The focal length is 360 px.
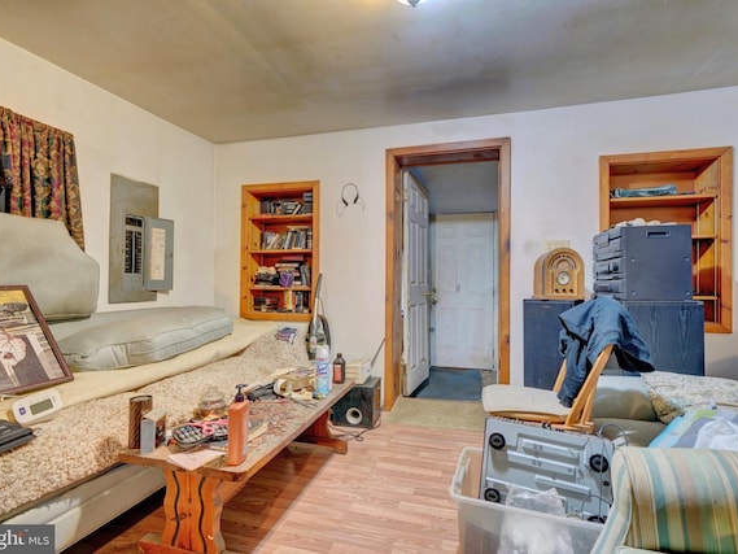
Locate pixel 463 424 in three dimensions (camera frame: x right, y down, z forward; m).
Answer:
(0.73, 1.13, 2.75)

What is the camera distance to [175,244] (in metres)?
3.17

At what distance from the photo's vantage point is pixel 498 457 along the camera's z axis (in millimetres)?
1479

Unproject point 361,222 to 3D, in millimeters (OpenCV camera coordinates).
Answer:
(-63, -472, 3156)

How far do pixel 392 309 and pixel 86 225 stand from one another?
2249mm

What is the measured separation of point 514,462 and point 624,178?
2.44 metres

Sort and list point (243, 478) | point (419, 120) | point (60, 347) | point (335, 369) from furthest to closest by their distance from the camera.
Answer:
1. point (419, 120)
2. point (335, 369)
3. point (60, 347)
4. point (243, 478)

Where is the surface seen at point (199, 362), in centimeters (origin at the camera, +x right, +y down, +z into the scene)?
(-100, 50, 217)

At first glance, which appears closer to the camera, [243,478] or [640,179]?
[243,478]

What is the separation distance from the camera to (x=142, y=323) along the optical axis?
2045 mm

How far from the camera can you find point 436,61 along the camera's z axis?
210 centimetres

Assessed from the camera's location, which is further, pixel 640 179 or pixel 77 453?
pixel 640 179

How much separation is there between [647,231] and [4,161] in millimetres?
3508

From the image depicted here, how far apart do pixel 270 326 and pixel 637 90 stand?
319cm

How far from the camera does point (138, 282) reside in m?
2.82

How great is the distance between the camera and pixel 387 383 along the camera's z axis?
120 inches

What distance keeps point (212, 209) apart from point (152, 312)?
4.21 ft

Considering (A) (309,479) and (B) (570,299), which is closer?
(A) (309,479)

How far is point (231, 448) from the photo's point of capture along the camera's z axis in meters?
1.24

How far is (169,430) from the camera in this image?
1.47m

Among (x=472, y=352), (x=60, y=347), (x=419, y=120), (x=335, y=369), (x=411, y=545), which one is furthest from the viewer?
(x=472, y=352)

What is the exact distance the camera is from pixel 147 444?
130cm

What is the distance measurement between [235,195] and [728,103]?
3889 millimetres
